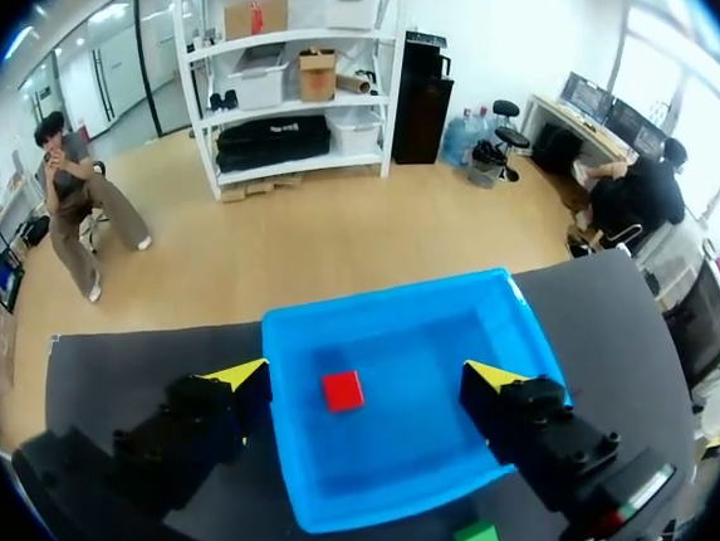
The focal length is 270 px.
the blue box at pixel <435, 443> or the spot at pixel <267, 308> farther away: The spot at pixel <267, 308>
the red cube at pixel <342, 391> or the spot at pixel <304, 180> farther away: The spot at pixel <304, 180>
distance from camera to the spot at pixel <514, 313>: 215 mm
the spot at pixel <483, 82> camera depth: 1498 mm
